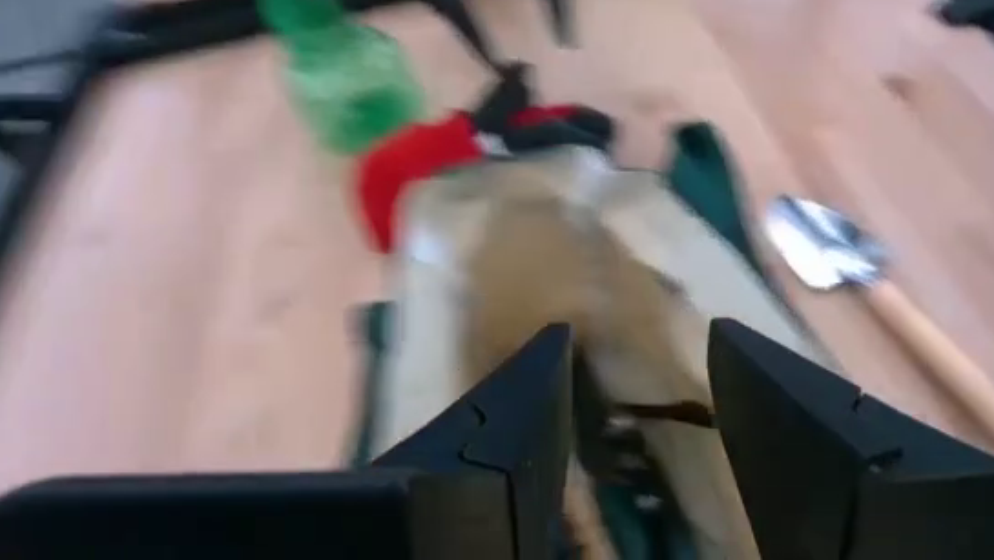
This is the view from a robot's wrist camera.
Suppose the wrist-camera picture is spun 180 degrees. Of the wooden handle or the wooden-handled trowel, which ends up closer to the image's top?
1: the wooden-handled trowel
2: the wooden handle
2
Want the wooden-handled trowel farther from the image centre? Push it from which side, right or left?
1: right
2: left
2
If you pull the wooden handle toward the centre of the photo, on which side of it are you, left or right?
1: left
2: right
1
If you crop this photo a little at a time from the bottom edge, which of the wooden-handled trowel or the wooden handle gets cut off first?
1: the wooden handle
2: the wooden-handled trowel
1
